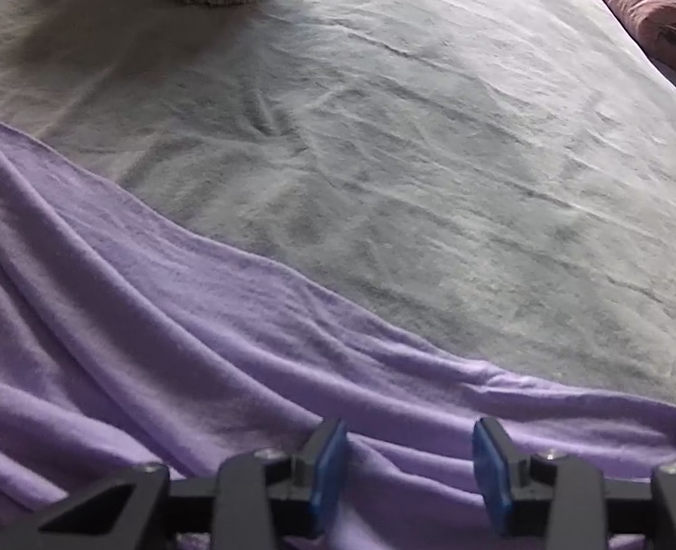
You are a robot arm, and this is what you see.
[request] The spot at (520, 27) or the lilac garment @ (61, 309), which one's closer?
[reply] lilac garment @ (61, 309)
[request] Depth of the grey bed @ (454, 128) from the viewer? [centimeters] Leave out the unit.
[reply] 34.3
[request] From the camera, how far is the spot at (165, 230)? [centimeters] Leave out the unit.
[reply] 21.2
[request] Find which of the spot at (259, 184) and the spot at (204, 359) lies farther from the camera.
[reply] spot at (259, 184)
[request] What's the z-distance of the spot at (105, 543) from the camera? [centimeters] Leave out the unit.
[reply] 6.7
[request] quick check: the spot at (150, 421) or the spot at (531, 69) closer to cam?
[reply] spot at (150, 421)
